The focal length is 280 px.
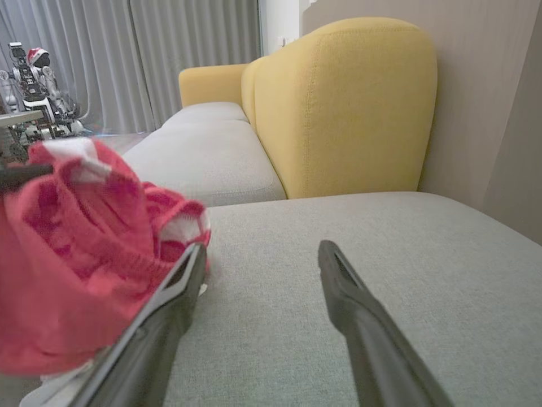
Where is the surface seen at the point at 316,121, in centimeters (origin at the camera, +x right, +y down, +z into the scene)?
(9.0, -16.2, 56.2)

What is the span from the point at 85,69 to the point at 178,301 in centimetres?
382.8

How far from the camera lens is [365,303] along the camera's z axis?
0.074 m

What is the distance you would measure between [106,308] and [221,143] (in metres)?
0.855

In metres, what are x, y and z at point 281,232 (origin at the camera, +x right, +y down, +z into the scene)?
(0.015, 0.041, 0.394)

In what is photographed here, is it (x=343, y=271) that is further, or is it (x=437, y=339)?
(x=437, y=339)

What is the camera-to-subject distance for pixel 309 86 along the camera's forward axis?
545 mm

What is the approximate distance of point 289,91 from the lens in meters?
0.608

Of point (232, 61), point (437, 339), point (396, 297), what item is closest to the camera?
point (437, 339)

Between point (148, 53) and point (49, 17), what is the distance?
1.050 m

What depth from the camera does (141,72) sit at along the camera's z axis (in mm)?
3043

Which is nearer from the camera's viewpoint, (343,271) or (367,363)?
(367,363)

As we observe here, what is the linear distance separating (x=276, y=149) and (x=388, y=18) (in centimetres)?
39.3

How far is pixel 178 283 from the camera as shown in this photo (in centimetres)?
8.3

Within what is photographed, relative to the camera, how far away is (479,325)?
0.249m

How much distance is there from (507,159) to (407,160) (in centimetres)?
17.2

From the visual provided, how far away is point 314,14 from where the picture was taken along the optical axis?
4.343ft

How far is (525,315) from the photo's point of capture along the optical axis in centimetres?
25.6

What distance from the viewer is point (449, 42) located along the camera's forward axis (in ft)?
1.738

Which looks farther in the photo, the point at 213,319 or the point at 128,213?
the point at 213,319

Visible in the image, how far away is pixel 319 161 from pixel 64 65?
11.842ft

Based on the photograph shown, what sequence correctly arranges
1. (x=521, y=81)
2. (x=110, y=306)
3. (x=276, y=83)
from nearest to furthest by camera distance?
1. (x=110, y=306)
2. (x=521, y=81)
3. (x=276, y=83)

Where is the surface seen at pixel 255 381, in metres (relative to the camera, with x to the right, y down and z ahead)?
(-0.012, 0.135, 0.212)
